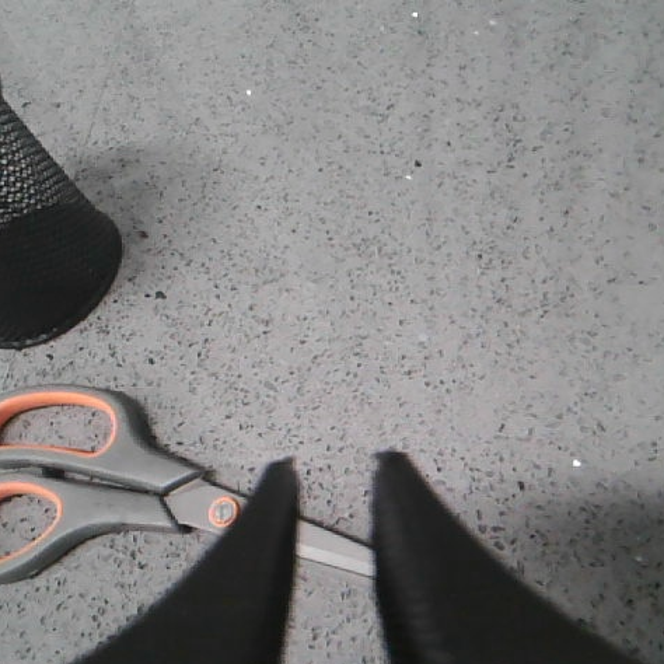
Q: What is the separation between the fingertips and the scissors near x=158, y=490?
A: 148 millimetres.
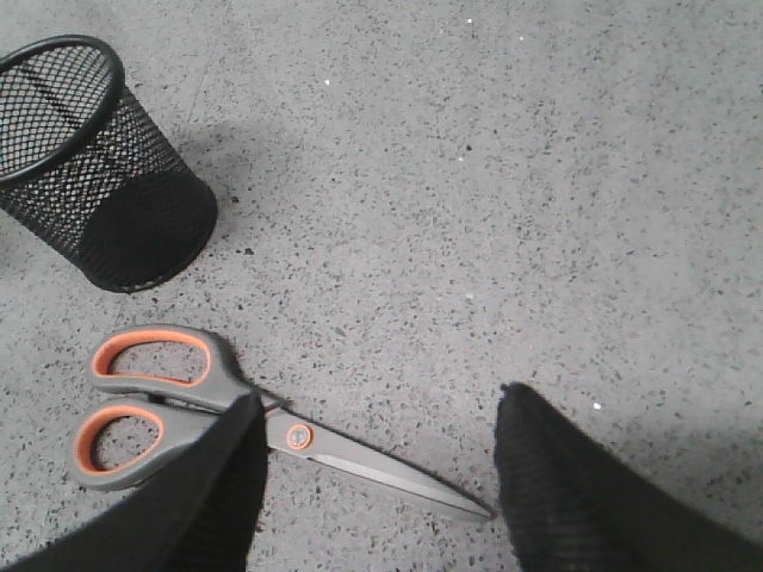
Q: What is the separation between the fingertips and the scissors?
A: 134 millimetres.
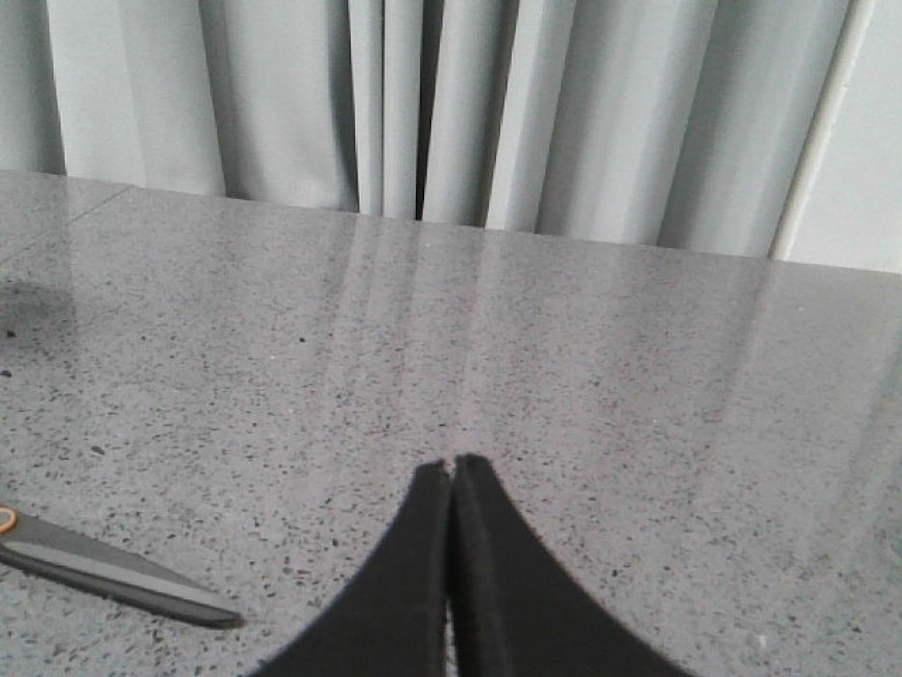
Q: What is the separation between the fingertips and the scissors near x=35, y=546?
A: 155 millimetres.
